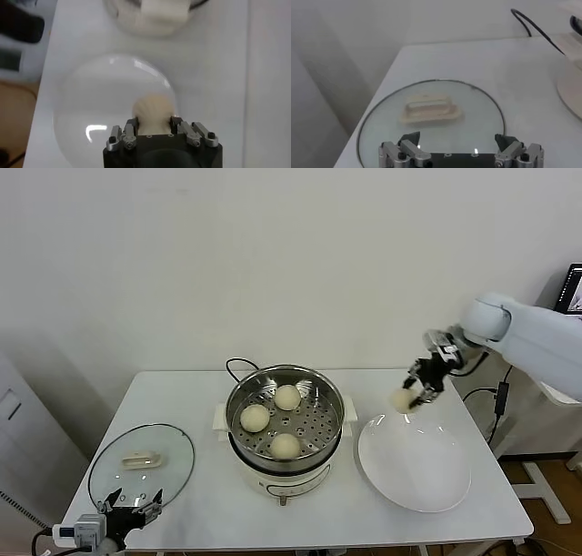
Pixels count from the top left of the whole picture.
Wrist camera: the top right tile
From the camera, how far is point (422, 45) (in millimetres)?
672

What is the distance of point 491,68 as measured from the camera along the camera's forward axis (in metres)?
0.504

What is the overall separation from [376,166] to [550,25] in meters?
0.660

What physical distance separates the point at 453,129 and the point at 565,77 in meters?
0.250

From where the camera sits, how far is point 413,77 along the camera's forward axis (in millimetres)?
514

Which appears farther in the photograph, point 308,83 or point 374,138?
point 308,83

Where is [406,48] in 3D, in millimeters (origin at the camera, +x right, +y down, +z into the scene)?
(-103, -124, 668)

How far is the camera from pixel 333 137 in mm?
719

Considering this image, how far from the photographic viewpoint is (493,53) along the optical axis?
0.571 metres

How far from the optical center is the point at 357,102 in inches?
34.88

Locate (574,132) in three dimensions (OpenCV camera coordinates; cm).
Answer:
(24.3, 8.5, 30.7)

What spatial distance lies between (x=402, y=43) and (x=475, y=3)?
11.22 inches

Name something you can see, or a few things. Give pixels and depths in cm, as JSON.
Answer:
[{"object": "white handle", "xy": [430, 111], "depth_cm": 33.7}]

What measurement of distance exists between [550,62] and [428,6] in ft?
1.321

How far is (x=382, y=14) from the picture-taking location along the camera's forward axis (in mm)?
638

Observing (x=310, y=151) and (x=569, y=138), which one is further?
(x=310, y=151)

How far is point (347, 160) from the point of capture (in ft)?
1.062

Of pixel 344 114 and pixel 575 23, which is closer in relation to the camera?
pixel 575 23
